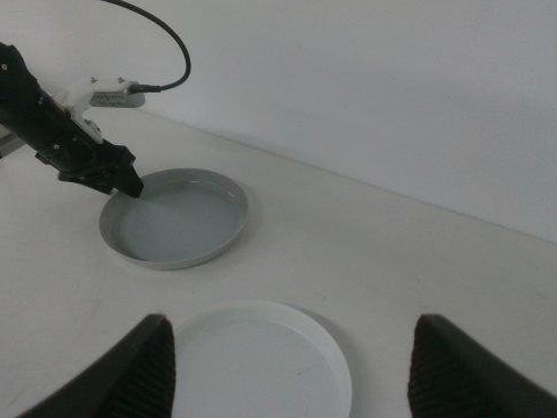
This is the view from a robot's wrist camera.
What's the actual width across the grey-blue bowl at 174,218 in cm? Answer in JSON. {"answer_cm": 18.2}
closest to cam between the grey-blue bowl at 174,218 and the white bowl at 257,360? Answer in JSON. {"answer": "white bowl"}
